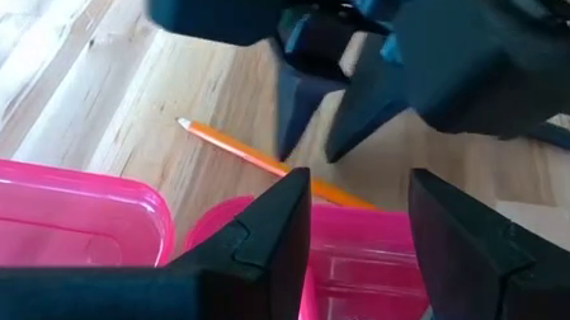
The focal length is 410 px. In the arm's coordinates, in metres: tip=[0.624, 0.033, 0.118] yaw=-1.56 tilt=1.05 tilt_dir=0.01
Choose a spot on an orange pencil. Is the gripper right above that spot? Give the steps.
Orange pencil: pixel (326, 191)
Where the gripper would land: (348, 300)
Gap right in the picture ≈ -0.010 m
Gap up in the picture ≈ 0.055 m
Picture right, in the arm's axes = (cos(yaw), sin(yaw)) = (cos(-1.56), sin(-1.56)) = (0.011, -1.000)
Picture up, in the arm's axes = (-sin(yaw), cos(yaw)) = (1.000, 0.011)
Move = gap right · picture right + gap up · picture up = -0.010 · (0.011, -1.000) + 0.055 · (1.000, 0.011) = (0.055, 0.011) m
Goal = tip + move = (0.624, 0.033) + (0.055, 0.011) = (0.679, 0.044) m
Length of the move = √(0.055² + 0.011²) = 0.056 m
Lined up (within 0.02 m)? 0.056 ≥ 0.02, so no
